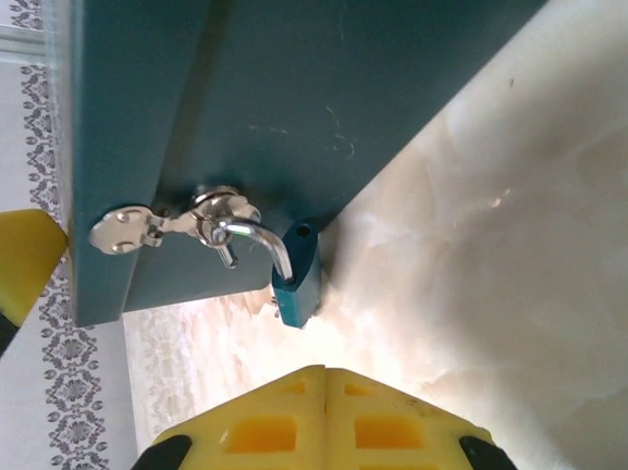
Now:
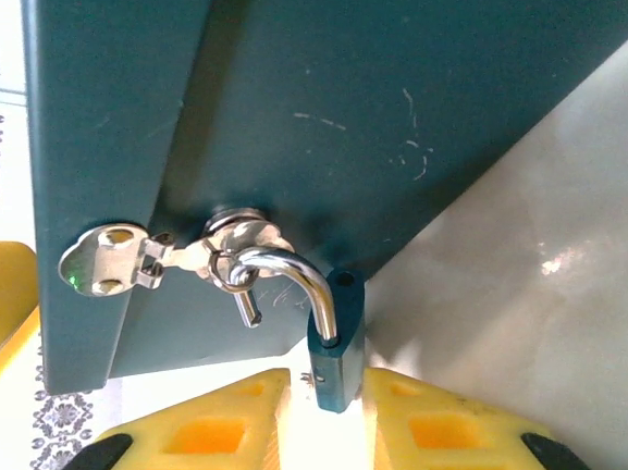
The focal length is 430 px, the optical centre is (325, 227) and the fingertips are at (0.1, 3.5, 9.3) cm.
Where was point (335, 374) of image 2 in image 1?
[293, 303]
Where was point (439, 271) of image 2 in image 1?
[373, 222]
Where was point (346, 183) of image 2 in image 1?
[295, 164]
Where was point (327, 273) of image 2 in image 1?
[285, 231]
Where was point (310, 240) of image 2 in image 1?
[272, 202]
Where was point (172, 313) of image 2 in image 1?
[170, 260]
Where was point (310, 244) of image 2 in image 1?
[272, 205]
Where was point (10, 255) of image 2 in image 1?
[33, 220]
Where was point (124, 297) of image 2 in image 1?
[135, 253]
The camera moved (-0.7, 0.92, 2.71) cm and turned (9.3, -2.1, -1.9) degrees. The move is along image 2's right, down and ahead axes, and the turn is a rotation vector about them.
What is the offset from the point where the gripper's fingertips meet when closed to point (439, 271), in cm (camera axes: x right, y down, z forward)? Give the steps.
In image 1: (373, 222)
Lens distortion: small
With the camera's turn undone = (373, 222) rotated by (-9.3, 2.1, 1.9) degrees = (389, 294)
Shift in x = 389 - 439 = -50 px
Pixels from centre = 389 - 325 = 64 px
Depth = (focal length * move right - pixels from centre * move ahead) / shift = (430 * (-0.7) - 64 * 2.71) / (-50) = (-301 - 173.44) / (-50) = -474.44 / (-50) = 9.5 cm
Right of the camera = (x - centre x) * depth / focal length = (439 - 325) * 9.5 / 430 = 2.5 cm
Down from the camera = (y - centre y) * depth / focal length = (271 - 227) * 9.5 / 430 = 1.0 cm
From the fingertips = (right, down, depth) - fingertips = (2.5, 1.0, 9.5) - (0.1, 3.5, 9.3) = (2.4, -2.5, 0.2) cm
Between the fingers? no
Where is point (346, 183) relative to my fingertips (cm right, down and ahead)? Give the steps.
In image 1: (295, 164)
Lens distortion: small
With the camera's turn undone = (295, 164) rotated by (-9.3, 2.1, 1.9) degrees = (312, 234)
Shift in y = 234 - 183 = 51 px
Pixels from centre = 234 - 227 = 7 px
Depth = (focal length * move down - pixels from centre * move ahead) / shift = (430 * 0.92 - 7 * 2.71) / 51 = (395.6 - 18.97) / 51 = 376.63 / 51 = 7.4 cm
Right of the camera = (x - centre x) * depth / focal length = (346 - 325) * 7.4 / 430 = 0.4 cm
Down from the camera = (y - centre y) * depth / focal length = (183 - 227) * 7.4 / 430 = -0.8 cm
From the fingertips = (right, down, depth) - fingertips = (0.4, -0.8, 7.4) - (0.1, 3.5, 9.3) = (0.3, -4.3, -1.9) cm
Between the fingers? no
